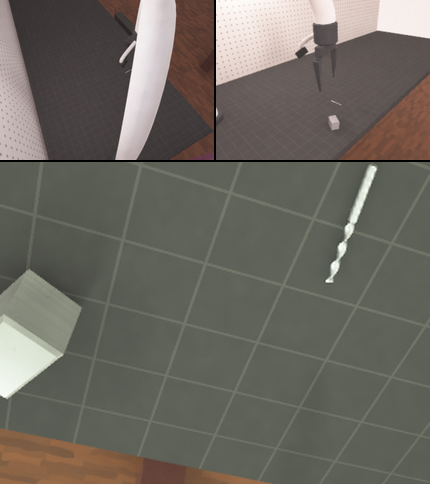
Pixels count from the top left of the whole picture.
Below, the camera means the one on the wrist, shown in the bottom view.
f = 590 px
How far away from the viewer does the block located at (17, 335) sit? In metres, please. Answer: 0.208m.
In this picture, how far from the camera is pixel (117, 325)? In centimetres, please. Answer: 24.2cm.
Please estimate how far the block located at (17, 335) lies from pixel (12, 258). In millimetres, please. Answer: 33mm.
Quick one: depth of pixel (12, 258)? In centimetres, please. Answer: 22.4cm.
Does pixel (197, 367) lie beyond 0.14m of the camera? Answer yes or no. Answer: Yes.
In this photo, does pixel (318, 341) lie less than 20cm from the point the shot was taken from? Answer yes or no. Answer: No.
